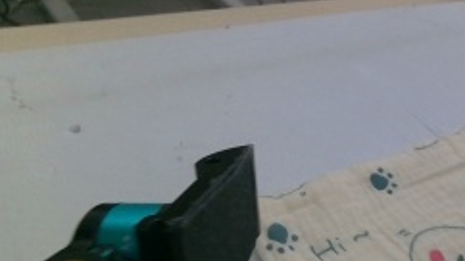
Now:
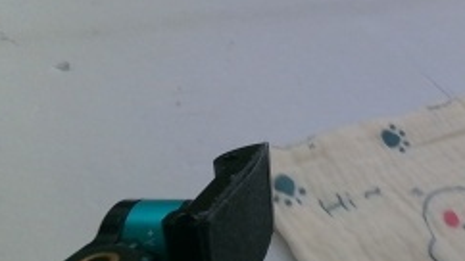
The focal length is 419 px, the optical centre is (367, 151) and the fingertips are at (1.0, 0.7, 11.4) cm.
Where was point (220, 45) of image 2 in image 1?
[218, 98]
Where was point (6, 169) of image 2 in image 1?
[23, 231]
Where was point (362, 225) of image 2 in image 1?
out of view
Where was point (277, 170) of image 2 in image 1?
[271, 217]
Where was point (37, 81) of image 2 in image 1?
[51, 145]
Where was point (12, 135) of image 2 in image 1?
[29, 198]
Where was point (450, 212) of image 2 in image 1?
[436, 251]
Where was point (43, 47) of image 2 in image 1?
[57, 111]
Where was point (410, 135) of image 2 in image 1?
[397, 176]
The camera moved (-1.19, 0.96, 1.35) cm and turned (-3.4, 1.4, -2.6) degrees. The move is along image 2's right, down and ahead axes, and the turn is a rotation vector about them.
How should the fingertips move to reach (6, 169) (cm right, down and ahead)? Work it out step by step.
Match in image 1: (23, 231)
Lens distortion: small
Corrected for the turn = (23, 231) rotated by (3.4, -1.4, 2.6) degrees = (6, 191)
Shift in y = 191 - 169 = 22 px
Pixels from centre = 191 - 151 = 40 px
Depth = (focal length * move down - pixels from centre * move ahead) / shift = (419 * 0.96 - 40 * 1.35) / 22 = (402.24 - 54) / 22 = 348.24 / 22 = 15.8 cm
Right of the camera ~ -13.8 cm
Down from the camera ~ 0.7 cm
Offset = (right, down, depth) - fingertips = (-13.8, 0.7, 15.8) - (1.0, 0.7, 11.4) = (-14.8, 0.0, 4.4) cm
Between the fingers? no
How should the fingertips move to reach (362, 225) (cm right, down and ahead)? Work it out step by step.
Match in image 1: out of view, so can't triangulate
Depth ~ 17.6 cm
Right of the camera = (x - centre x) * depth / focal length = (362 - 367) * 17.6 / 419 = -0.2 cm
Down from the camera = (y - centre y) * depth / focal length = (225 - 151) * 17.6 / 419 = 3.1 cm
Offset = (right, down, depth) - fingertips = (-0.2, 3.1, 17.6) - (1.0, 0.7, 11.4) = (-1.2, 2.4, 6.2) cm
Between the fingers? no
